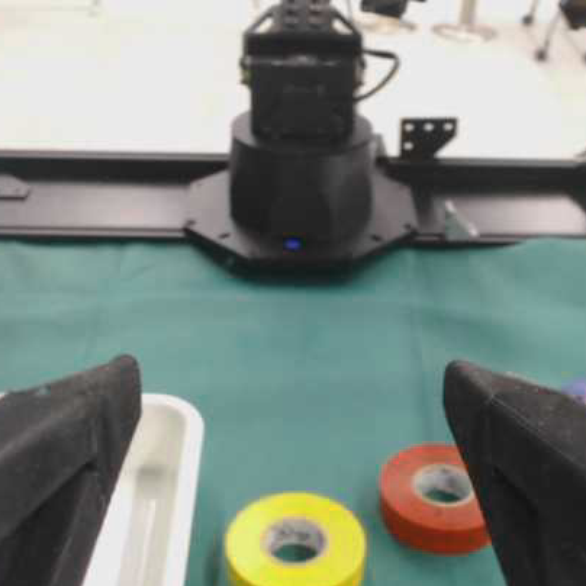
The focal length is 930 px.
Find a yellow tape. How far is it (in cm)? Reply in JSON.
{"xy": [285, 528], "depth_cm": 51.9}
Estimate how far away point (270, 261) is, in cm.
76.4
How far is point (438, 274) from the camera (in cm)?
78.7
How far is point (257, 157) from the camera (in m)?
0.77
